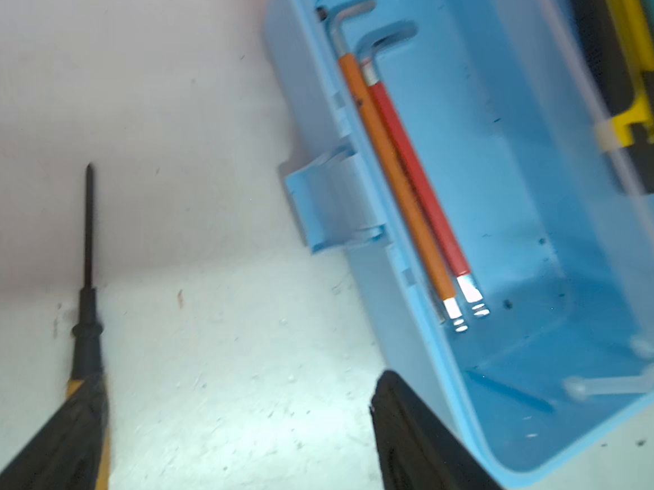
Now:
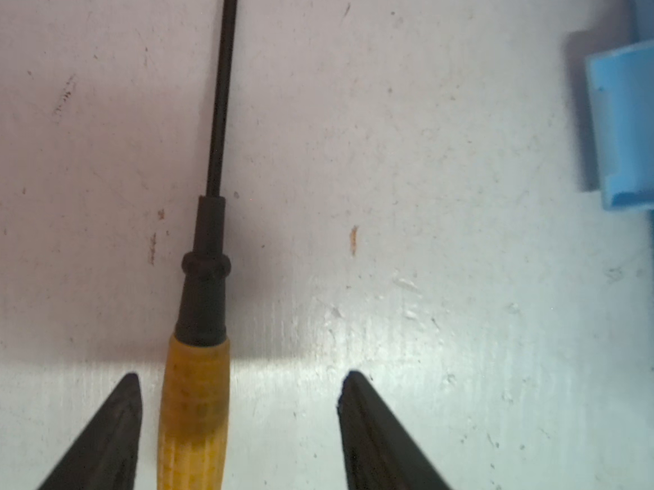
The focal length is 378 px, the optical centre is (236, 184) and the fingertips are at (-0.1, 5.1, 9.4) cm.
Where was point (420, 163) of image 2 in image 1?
[212, 247]
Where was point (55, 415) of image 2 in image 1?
out of view
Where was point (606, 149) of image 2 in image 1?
[303, 222]
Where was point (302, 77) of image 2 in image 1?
[137, 211]
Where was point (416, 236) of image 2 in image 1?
[217, 289]
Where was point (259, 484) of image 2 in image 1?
[140, 478]
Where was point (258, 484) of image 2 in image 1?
[139, 477]
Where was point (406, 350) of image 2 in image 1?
[223, 363]
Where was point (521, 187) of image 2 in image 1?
[272, 250]
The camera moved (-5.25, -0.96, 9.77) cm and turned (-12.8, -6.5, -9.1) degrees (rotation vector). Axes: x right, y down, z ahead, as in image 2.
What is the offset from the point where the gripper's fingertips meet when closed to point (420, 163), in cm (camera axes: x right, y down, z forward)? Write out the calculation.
Match in image 1: (212, 247)
Lens distortion: small
Without the rotation = (212, 247) rotated by (12.8, 6.5, 9.1) degrees = (252, 161)
Shift in x = 252 − 420 = -168 px
Pixels from centre = 252 − 236 = 16 px
Depth = (focal length × move right − pixels from centre × move ahead) / shift = (378 × (-5.25) − 16 × 9.77) / (-168) = (-1984.5 − 156.32) / (-168) = -2140.82 / (-168) = 12.7 cm
Right of the camera = (x − centre x) × depth / focal length = (420 − 236) × 12.7 / 378 = 6.2 cm
Down from the camera = (y − centre y) × depth / focal length = (163 − 184) × 12.7 / 378 = -0.7 cm
Offset = (right, down, depth) − fingertips = (6.2, -0.7, 12.7) − (-0.1, 5.1, 9.4) = (6.3, -5.8, 3.3) cm
Would closing now pinch that exact spot? no
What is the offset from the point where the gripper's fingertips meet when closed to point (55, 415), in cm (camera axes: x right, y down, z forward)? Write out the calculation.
Match in image 1: out of view, so can't triangulate
Estimated depth ≈ 13.1 cm
Right of the camera ≈ -6.3 cm
Down from the camera ≈ 7.5 cm
Offset = (right, down, depth) − fingertips = (-6.3, 7.5, 13.1) − (-0.1, 5.1, 9.4) = (-6.2, 2.4, 3.7) cm
Would closing now pinch that exact spot? no
